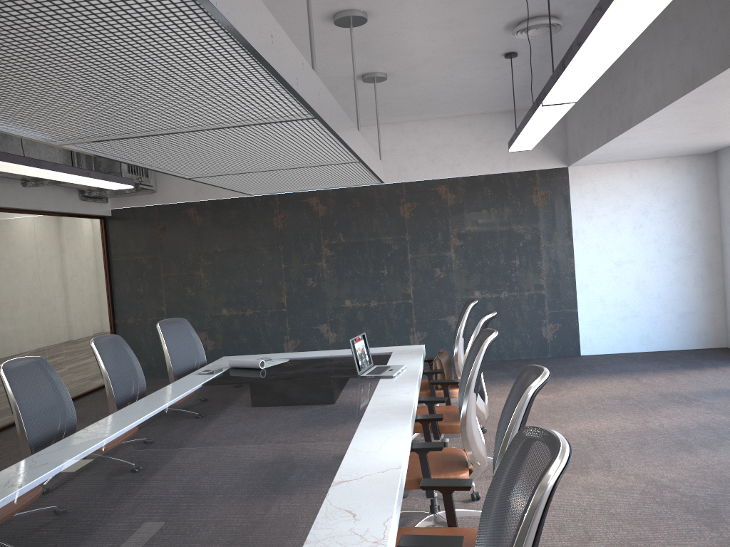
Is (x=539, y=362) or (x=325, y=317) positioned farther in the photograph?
(x=325, y=317)

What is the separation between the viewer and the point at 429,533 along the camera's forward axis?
103 inches

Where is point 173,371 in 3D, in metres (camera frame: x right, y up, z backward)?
(-1.66, -0.85, -5.47)

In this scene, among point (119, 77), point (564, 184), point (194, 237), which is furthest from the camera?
point (194, 237)

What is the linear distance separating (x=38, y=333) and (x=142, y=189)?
86.8 inches

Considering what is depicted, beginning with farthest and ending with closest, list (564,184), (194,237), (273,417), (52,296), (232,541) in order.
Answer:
(194,237) → (564,184) → (52,296) → (273,417) → (232,541)

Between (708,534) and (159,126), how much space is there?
3.51 metres

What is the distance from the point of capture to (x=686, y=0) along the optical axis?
13.9 ft

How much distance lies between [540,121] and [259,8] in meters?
2.88

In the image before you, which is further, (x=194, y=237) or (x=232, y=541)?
(x=194, y=237)

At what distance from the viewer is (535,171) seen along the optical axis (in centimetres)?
849

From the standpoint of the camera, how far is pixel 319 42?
16.7 feet

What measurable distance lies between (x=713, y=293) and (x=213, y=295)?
22.3 feet

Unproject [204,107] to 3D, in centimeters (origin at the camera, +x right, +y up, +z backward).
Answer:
(-69, 71, -271)

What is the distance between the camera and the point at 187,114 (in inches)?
111

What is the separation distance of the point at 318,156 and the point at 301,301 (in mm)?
4822

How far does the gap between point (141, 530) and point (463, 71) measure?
536 centimetres

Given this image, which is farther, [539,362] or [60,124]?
[539,362]

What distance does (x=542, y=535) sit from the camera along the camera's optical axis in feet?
11.4

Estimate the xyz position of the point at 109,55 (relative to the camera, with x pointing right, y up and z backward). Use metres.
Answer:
(-0.79, 0.68, -1.96)

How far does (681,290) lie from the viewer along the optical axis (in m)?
8.33

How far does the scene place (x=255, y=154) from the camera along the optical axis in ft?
13.3

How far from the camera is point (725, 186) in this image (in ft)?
26.3
